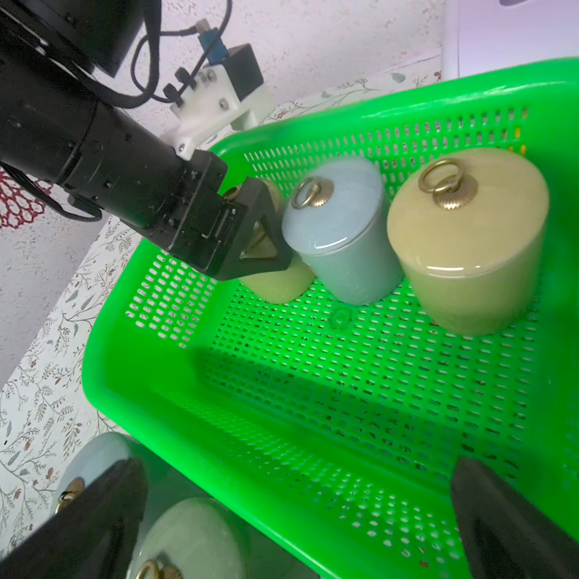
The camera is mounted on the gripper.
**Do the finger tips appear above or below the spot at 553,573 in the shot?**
Above.

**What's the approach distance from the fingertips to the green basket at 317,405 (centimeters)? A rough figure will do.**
Approximately 14 cm.

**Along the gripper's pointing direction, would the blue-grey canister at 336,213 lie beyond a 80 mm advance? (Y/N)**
Y.

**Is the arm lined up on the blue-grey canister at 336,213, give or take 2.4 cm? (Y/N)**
N.

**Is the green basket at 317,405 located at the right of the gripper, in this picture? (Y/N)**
Y.

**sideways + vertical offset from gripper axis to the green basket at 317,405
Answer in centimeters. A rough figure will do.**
Right by 1 cm and down by 11 cm.

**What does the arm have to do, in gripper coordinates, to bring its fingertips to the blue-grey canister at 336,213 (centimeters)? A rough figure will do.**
Right by 2 cm, up by 3 cm and forward by 16 cm.

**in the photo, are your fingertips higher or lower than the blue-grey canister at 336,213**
Lower.

